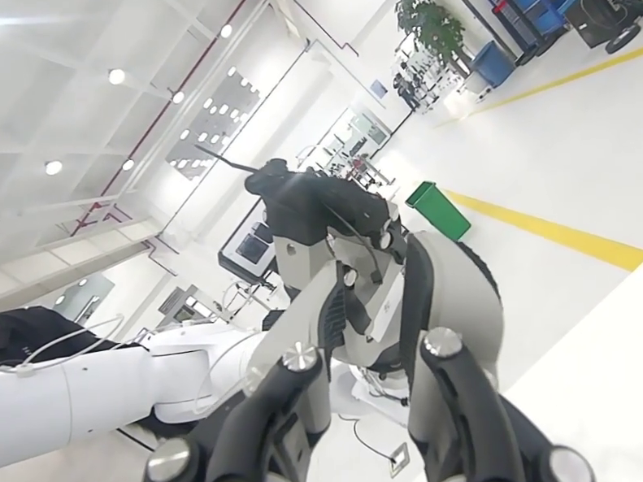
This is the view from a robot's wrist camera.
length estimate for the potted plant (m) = 1.31
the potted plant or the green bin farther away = potted plant
